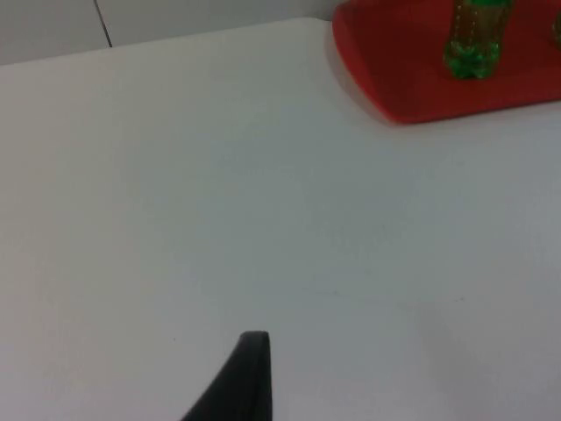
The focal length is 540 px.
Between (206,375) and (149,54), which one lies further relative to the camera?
(149,54)

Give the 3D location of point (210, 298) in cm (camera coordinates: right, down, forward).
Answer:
(-6.4, 6.8, 46.8)

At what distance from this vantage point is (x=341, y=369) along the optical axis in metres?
0.422

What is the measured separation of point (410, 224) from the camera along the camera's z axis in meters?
0.512

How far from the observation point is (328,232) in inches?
20.05

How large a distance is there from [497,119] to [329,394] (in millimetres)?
371

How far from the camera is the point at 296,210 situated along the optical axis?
529mm

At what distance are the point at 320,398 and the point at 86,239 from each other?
269 millimetres

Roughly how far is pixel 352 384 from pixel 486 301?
13.7 cm

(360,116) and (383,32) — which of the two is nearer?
(360,116)

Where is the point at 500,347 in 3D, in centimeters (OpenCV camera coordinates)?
(17.1, 10.1, 42.9)

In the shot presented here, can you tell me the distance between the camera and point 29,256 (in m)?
0.506

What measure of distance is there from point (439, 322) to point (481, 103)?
289 millimetres

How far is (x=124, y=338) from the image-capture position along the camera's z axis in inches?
17.60

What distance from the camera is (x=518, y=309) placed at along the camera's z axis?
1.476 ft

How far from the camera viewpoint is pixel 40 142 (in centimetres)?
61.0

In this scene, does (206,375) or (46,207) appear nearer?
(206,375)
